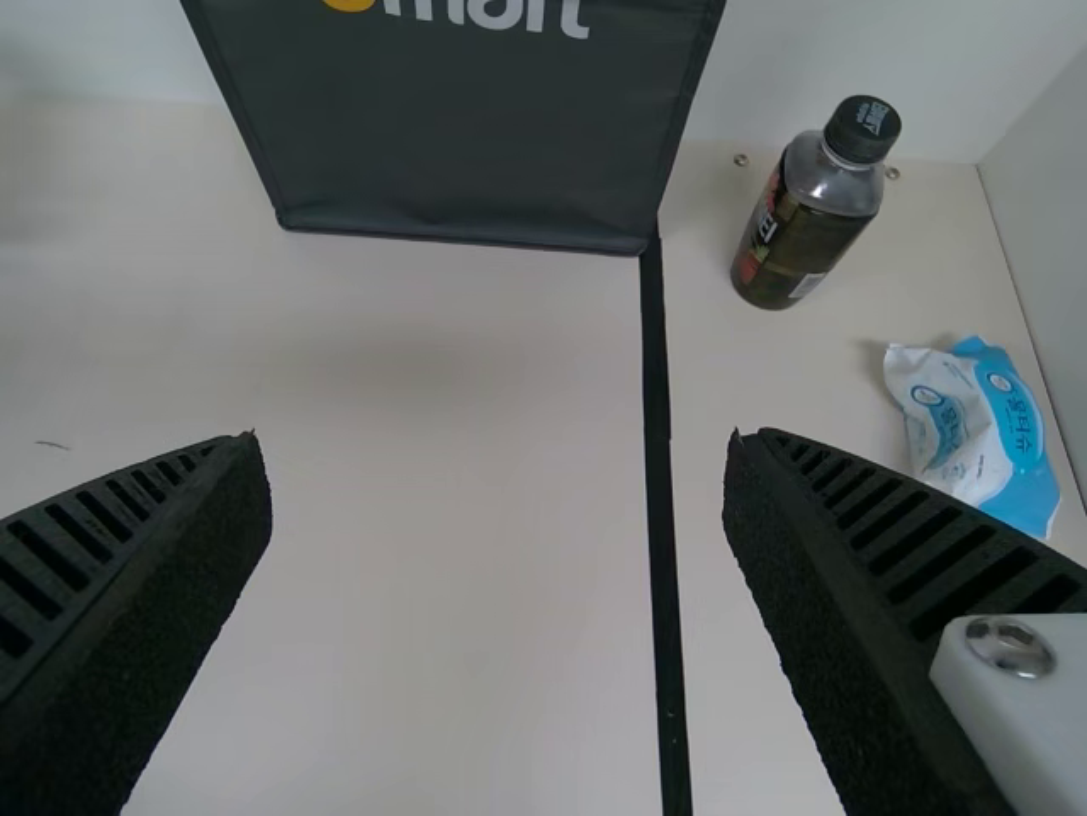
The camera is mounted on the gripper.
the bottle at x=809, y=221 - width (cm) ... 7
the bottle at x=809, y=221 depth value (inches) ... 17
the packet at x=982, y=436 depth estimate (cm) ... 42
